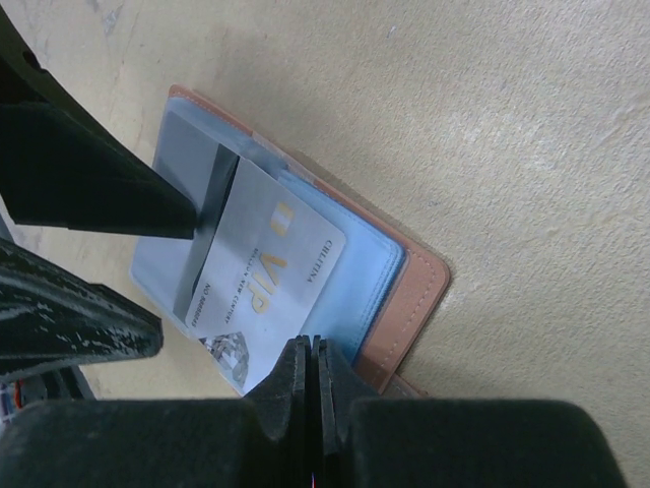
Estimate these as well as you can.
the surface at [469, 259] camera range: 12.5 centimeters
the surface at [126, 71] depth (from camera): 25.7 centimeters
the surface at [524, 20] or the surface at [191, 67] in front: the surface at [524, 20]
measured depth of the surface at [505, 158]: 11.7 centimeters
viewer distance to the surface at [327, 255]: 15.1 centimeters
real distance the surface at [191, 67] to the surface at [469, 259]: 16.4 centimeters
